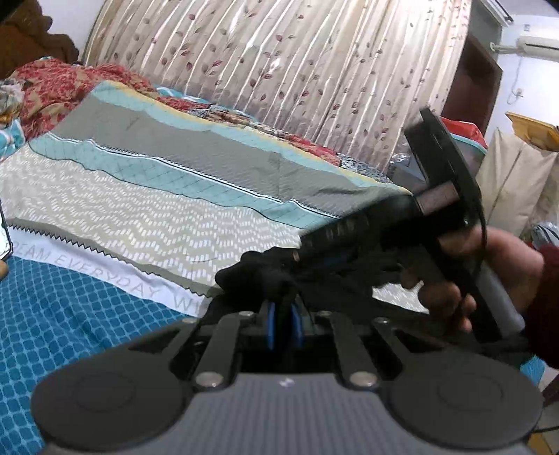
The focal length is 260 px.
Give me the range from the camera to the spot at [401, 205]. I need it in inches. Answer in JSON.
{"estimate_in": 7.0}
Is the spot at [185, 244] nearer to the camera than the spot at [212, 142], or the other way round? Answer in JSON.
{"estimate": "spot at [185, 244]"}
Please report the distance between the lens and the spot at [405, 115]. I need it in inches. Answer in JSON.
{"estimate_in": 54.1}
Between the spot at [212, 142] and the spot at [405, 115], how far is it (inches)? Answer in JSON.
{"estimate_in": 49.8}
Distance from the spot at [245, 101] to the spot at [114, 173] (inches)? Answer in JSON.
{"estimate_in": 38.0}
